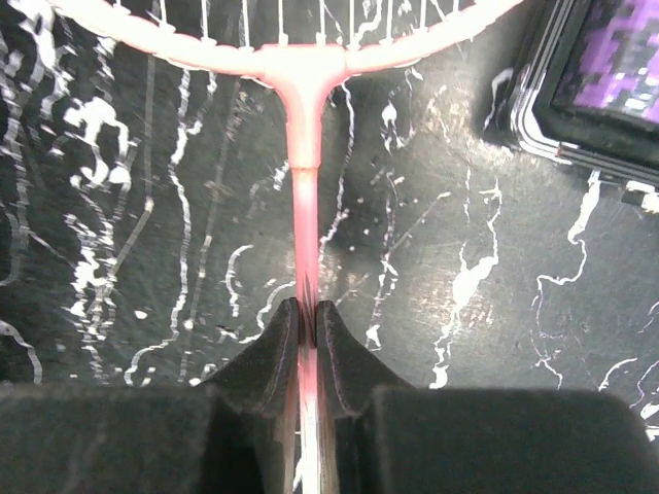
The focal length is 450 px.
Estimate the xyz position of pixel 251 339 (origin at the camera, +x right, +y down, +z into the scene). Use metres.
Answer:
(-0.041, 0.048, 0.231)

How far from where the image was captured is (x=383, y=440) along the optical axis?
31 mm

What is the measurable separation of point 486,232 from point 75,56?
20.2 cm

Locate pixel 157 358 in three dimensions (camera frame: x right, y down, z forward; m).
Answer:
(-0.095, 0.062, 0.241)

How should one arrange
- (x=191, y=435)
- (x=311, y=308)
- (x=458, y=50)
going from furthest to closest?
(x=458, y=50) > (x=311, y=308) > (x=191, y=435)

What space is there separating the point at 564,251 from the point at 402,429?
0.20 metres

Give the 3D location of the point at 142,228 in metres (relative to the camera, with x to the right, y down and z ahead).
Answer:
(-0.094, -0.009, 0.219)

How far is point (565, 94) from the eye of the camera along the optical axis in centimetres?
14.9

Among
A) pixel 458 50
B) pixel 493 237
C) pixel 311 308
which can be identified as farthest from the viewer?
pixel 493 237

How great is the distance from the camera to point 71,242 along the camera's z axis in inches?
8.88

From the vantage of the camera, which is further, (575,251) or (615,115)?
(575,251)

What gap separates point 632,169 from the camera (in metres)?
0.15

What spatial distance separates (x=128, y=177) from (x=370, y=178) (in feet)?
0.38

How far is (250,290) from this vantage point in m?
0.22

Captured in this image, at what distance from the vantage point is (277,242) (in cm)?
21.4

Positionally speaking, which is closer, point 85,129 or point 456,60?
point 456,60

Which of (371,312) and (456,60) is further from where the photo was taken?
(371,312)

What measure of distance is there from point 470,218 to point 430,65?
0.221 feet

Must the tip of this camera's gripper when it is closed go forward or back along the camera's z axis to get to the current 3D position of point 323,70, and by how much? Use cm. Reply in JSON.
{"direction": "back", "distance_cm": 4.0}

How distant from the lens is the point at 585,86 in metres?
0.15

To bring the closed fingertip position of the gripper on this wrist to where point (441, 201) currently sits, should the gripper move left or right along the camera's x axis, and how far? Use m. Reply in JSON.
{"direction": "right", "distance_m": 0.056}

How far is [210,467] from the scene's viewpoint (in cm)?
3.1

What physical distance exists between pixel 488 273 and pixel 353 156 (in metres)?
0.08

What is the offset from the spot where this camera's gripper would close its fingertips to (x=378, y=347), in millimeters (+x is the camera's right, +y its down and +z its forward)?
(31, 29, 75)

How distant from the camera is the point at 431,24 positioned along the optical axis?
17.9cm

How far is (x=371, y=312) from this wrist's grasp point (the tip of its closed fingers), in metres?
0.08

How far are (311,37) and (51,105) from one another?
0.13m
